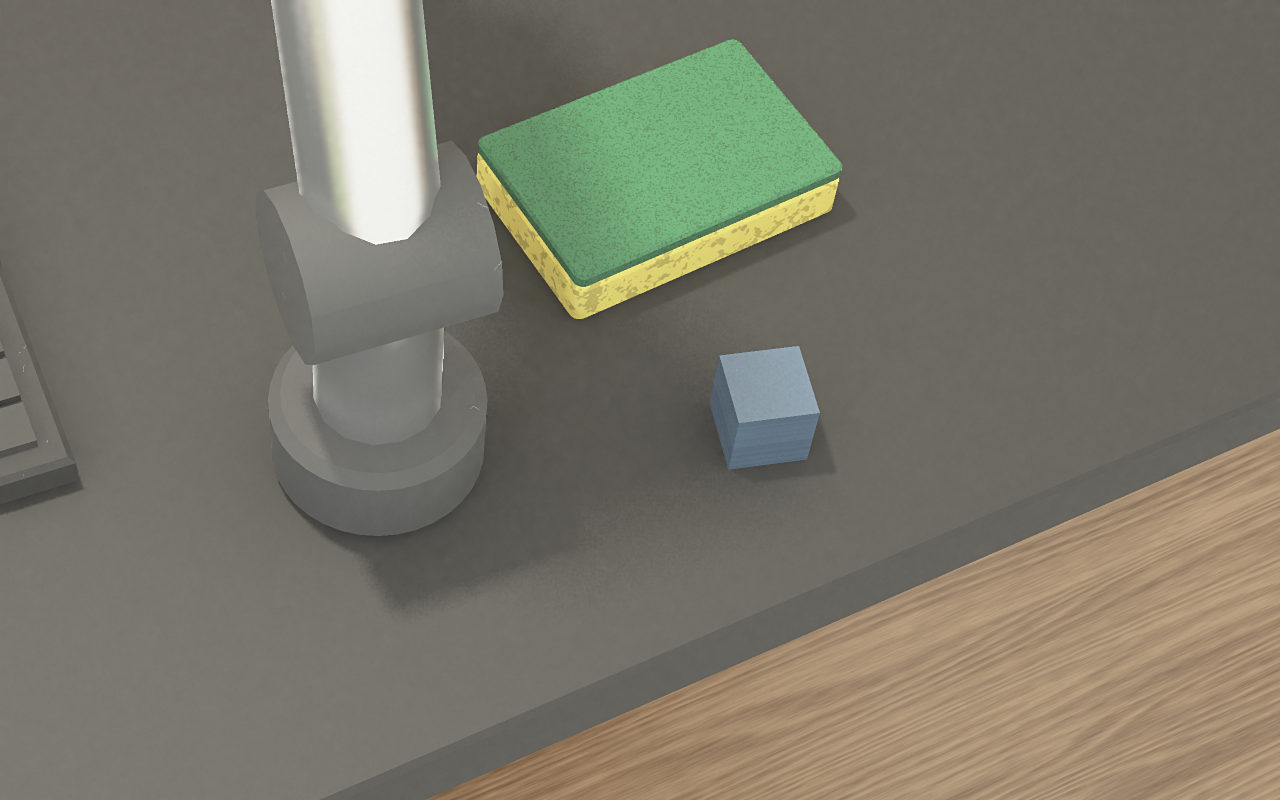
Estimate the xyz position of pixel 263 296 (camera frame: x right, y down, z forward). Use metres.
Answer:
(-0.131, -0.036, 0.792)

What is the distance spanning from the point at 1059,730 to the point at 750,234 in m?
1.073

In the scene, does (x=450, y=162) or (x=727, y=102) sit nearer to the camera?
(x=450, y=162)

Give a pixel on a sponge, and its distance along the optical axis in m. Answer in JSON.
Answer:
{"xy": [656, 177], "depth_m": 0.807}

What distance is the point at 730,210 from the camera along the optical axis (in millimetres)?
802

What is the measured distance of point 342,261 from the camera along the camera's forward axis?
0.643m

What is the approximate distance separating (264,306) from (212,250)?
3.1 centimetres

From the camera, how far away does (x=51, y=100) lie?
2.738 feet

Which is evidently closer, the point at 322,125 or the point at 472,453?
the point at 322,125

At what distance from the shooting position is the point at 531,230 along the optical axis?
79.8cm

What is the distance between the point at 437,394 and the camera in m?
0.720

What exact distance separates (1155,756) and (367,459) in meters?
1.213

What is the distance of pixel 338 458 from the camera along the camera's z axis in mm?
715

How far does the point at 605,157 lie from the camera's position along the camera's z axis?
811 mm

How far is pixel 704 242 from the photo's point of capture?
804 mm

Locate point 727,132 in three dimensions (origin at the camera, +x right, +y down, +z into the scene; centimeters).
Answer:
(3.2, -9.7, 82.3)

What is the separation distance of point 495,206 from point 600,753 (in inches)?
39.01

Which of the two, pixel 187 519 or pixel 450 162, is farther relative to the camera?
pixel 187 519
